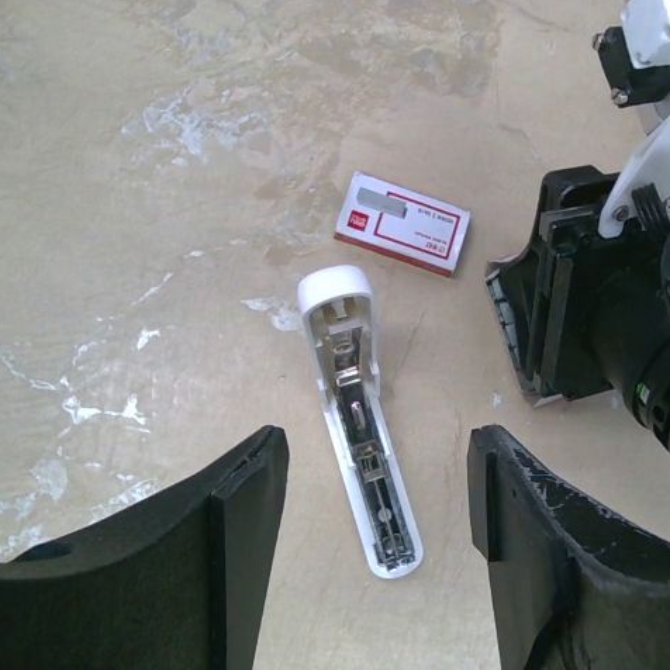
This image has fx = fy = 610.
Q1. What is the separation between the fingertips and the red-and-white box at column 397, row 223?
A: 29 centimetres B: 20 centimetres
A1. B: 20 centimetres

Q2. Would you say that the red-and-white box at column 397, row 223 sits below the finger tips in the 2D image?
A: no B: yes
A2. A: no

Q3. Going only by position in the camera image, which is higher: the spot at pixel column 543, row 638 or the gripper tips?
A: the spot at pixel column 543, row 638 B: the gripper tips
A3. B: the gripper tips

